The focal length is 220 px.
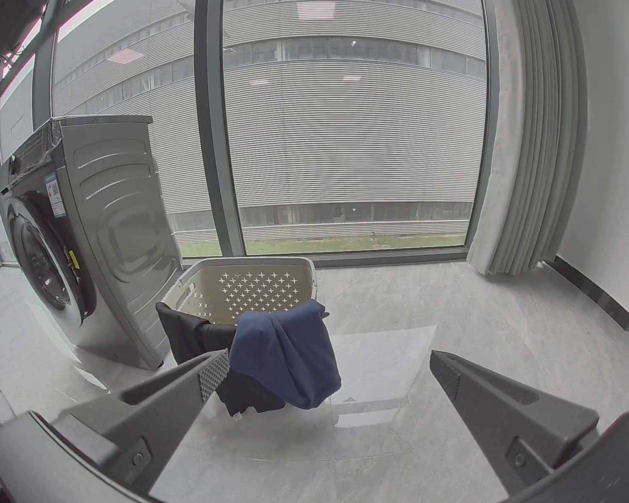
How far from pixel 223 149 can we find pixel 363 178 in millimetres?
732

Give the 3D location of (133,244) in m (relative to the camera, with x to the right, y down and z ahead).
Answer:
(-0.580, -0.019, 0.580)

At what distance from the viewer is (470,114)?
90.4 centimetres

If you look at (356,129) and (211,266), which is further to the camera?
(356,129)

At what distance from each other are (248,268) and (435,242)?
1.16m

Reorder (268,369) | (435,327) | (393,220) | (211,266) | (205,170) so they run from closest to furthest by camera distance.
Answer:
(268,369) → (211,266) → (435,327) → (205,170) → (393,220)

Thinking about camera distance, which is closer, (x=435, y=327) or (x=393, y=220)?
(x=435, y=327)

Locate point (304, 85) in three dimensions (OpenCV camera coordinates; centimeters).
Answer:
(-5.4, -78.5, 87.5)

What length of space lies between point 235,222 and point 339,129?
2.386 feet

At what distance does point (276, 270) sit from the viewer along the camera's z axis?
0.66 metres

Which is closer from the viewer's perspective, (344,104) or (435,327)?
(435,327)

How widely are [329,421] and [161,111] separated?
1.51m

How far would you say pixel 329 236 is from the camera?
1.25m

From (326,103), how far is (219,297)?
3.177ft

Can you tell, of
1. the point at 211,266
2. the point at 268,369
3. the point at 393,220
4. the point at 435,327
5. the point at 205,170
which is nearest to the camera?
the point at 268,369

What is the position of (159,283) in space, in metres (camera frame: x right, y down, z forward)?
(-0.570, 0.119, 0.703)

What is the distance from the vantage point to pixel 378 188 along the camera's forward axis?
3.680 ft

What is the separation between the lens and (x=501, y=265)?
0.98 m

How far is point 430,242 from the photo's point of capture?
1.28m

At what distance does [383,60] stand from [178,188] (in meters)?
1.26

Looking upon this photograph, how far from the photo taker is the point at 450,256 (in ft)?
4.03

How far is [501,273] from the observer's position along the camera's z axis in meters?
1.05

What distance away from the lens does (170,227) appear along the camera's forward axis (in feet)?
2.55
